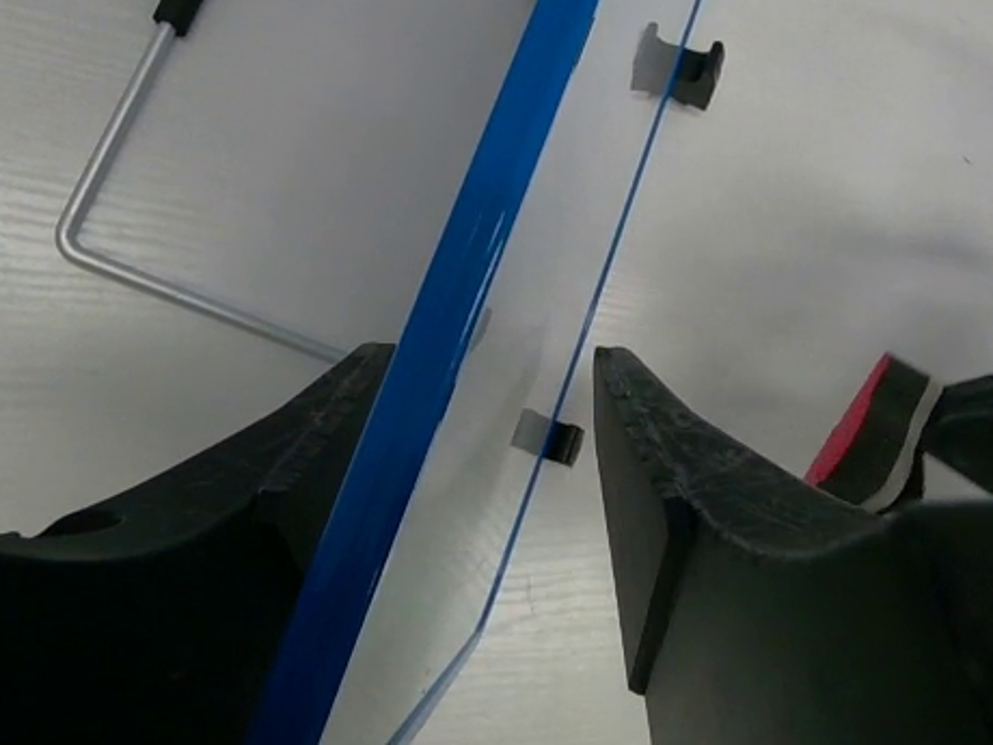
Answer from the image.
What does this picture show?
Two black gripper jaws sit on either side of a clear sheet with a blue strip over a pale wood-grain surface, with a bent metal rod, small dark clip-like pieces and a red, black and grey layered object nearby.

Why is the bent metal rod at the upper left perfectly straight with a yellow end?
The metal rod isn't straight, as it has a sharp bend, and its visible end is black rather than yellow.

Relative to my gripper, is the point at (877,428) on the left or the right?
Right, no doubt.

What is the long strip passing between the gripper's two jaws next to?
The left jaw

